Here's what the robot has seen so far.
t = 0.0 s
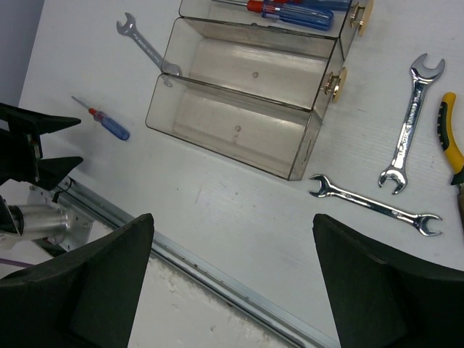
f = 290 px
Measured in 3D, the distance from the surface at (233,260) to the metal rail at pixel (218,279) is 38 millimeters.
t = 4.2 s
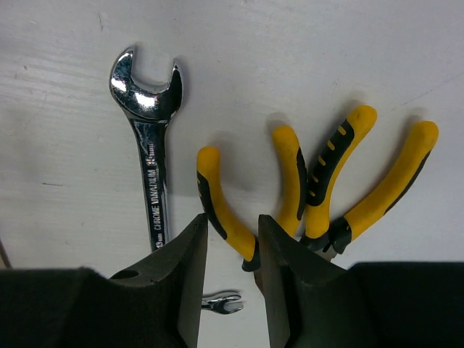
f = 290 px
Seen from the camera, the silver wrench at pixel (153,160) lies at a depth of 140 millimeters.
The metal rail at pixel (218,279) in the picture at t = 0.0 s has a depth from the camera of 412 millimeters.
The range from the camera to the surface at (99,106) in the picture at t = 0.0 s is 528 millimeters.
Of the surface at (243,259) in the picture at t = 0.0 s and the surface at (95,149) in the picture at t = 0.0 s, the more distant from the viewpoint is the surface at (95,149) in the picture at t = 0.0 s.
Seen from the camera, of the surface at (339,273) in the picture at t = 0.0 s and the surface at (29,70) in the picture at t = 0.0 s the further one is the surface at (29,70) in the picture at t = 0.0 s.
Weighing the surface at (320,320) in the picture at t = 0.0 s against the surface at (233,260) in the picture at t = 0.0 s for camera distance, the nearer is the surface at (320,320) in the picture at t = 0.0 s.
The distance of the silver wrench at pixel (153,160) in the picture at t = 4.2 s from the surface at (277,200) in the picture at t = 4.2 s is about 74 millimeters.
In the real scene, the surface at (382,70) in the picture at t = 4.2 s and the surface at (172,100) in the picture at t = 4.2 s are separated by 97 millimeters, point to point.
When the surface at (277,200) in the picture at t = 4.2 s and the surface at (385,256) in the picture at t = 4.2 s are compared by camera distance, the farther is the surface at (385,256) in the picture at t = 4.2 s.
